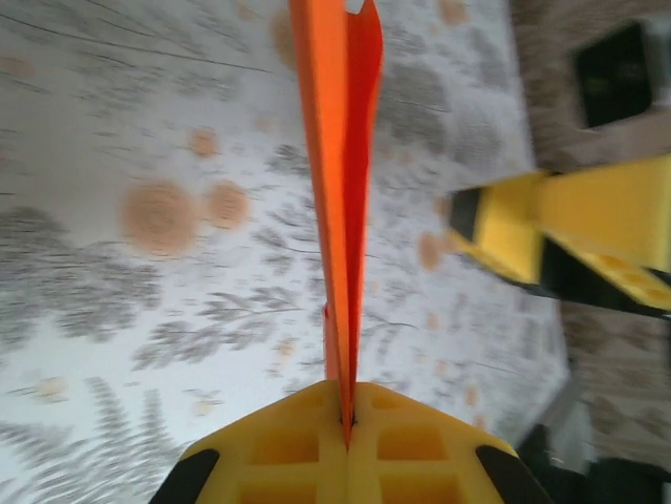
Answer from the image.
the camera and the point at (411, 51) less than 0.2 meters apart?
No
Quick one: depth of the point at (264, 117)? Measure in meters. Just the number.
0.275
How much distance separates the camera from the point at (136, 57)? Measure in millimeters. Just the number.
217
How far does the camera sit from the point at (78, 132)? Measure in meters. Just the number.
0.194
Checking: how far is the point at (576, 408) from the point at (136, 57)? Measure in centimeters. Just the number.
76.2
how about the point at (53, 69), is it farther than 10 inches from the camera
No
